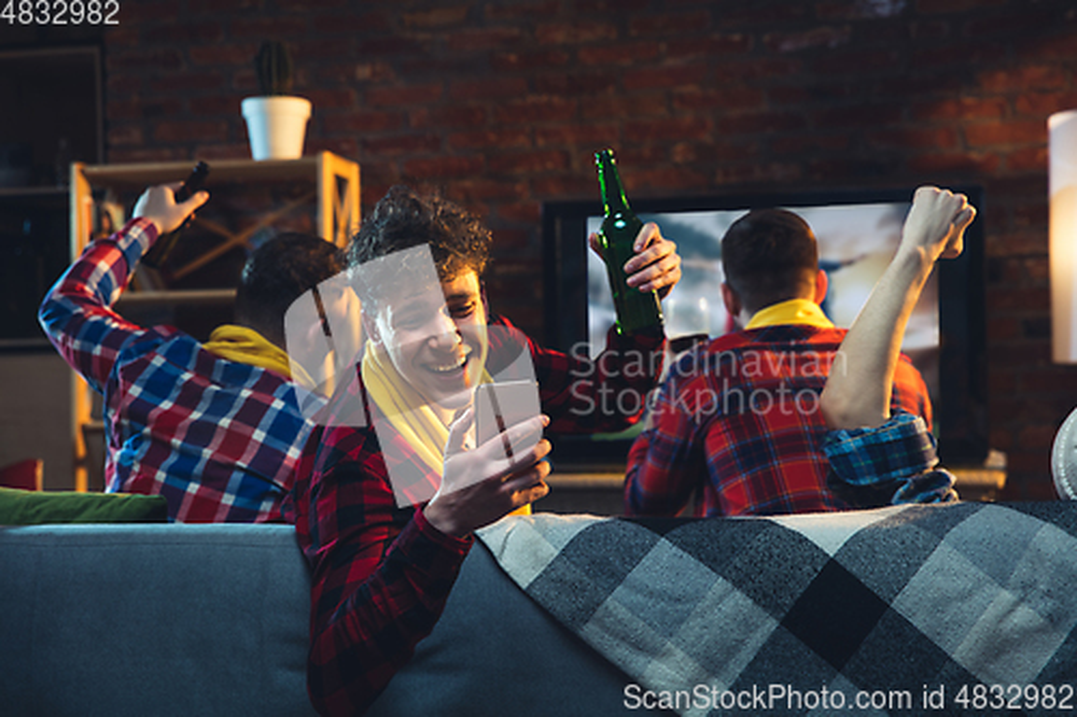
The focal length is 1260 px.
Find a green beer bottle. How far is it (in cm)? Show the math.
Position in the image: (623, 250)
Edge pixels: (604, 149), (638, 330)
Apparent size = sqrt((638 - 604)**2 + (330 - 149)**2) = 184 px
Actual size ~ 27.9 cm
Depth = focal length * actual size / apparent size = 1260 * 27.9 / 184 = 191.1 cm
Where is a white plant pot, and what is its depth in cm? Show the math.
Position in the image: (276, 125)
Edge pixels: (274, 97), (278, 158)
Apparent size = sqrt((278 - 274)**2 + (158 - 97)**2) = 61 px
Actual size ~ 15.5 cm
Depth = focal length * actual size / apparent size = 1260 * 15.5 / 61 = 320.2 cm
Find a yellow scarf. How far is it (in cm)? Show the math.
Position in the image: (410, 408)
Edge pixels: (362, 356), (511, 513)
Apparent size = sqrt((511 - 362)**2 + (513 - 356)**2) = 216 px
Actual size ~ 27.9 cm
Depth = focal length * actual size / apparent size = 1260 * 27.9 / 216 = 162.8 cm
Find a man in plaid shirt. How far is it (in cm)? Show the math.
Position in the image: (186, 382)
Edge pixels: (134, 209), (246, 519)
Apparent size = sqrt((246 - 134)**2 + (519 - 209)**2) = 330 px
Actual size ~ 55.1 cm
Depth = focal length * actual size / apparent size = 1260 * 55.1 / 330 = 210.4 cm
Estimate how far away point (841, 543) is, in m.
1.510
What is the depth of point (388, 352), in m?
1.650
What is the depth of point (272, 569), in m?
1.567
